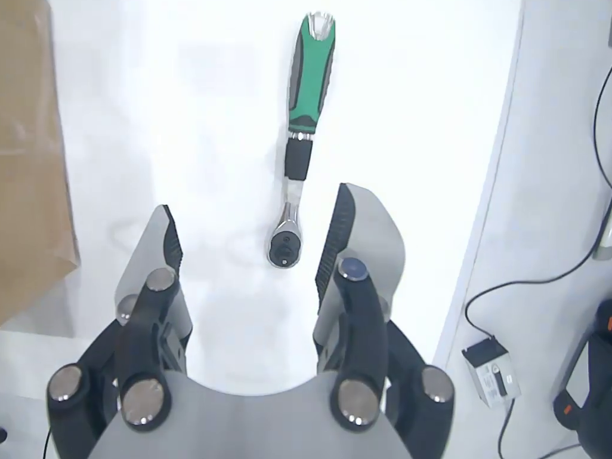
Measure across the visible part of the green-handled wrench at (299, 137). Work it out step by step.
True span ≈ 20.5 cm
Opposite edges: (279, 267), (320, 12)
Apparent span = sqrt((320 - 279)^2 + (267 - 12)^2) = 258 px
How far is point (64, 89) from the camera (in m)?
0.239
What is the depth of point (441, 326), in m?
0.296
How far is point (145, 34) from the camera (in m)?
0.229
